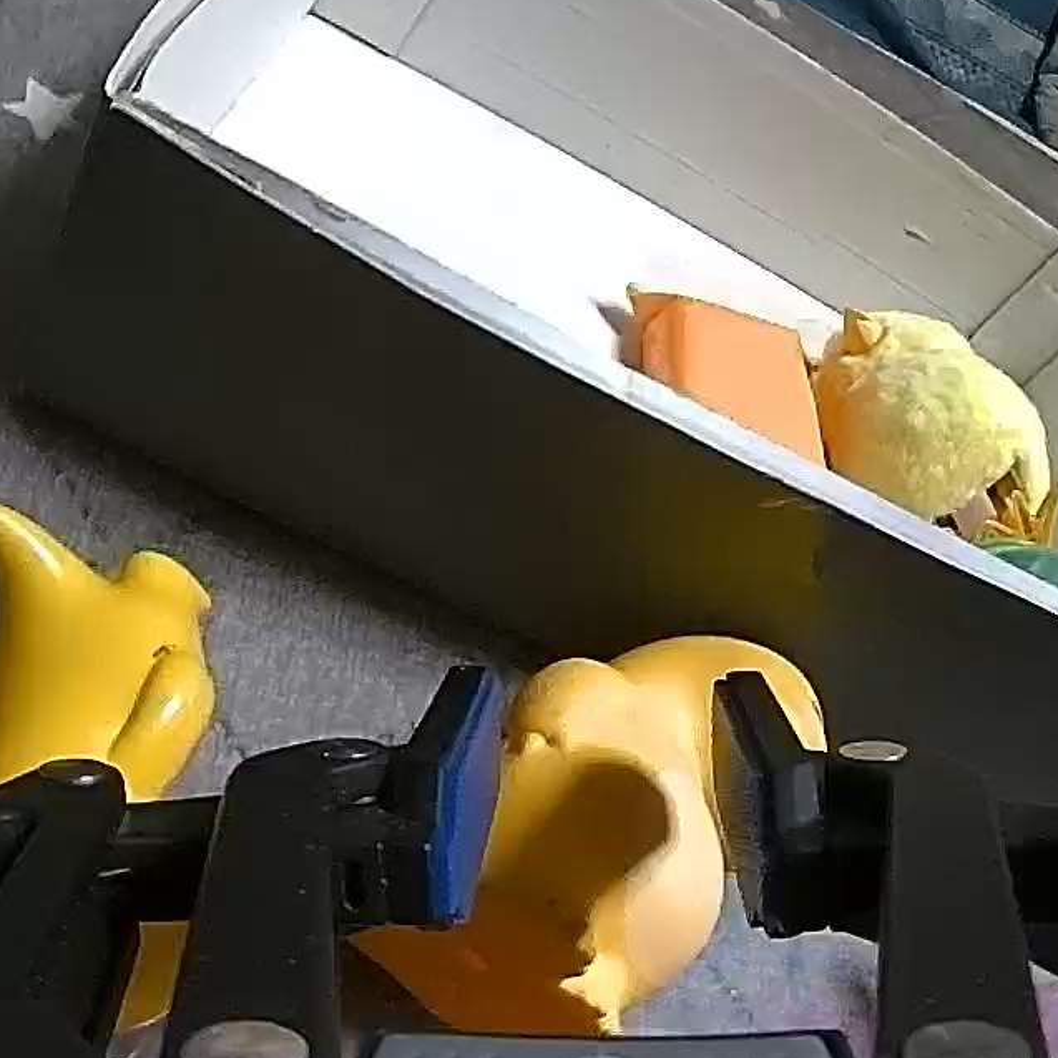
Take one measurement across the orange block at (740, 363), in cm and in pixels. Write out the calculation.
True span ~ 5.5 cm
Edges: (626, 305), (814, 402)
Span in the image = sqrt((814 - 626)**2 + (402 - 305)**2) = 212 px
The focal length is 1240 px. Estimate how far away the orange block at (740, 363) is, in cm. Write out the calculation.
Depth = focal length * true span / span in the image = 1240 * 5.5 / 212 = 32.2 cm
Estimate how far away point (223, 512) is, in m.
0.228
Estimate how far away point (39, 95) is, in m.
0.279
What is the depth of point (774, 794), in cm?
11.1
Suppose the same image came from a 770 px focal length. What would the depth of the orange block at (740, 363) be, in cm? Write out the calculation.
Depth = focal length * true span / span in the image = 770 * 5.5 / 212 = 20.0 cm
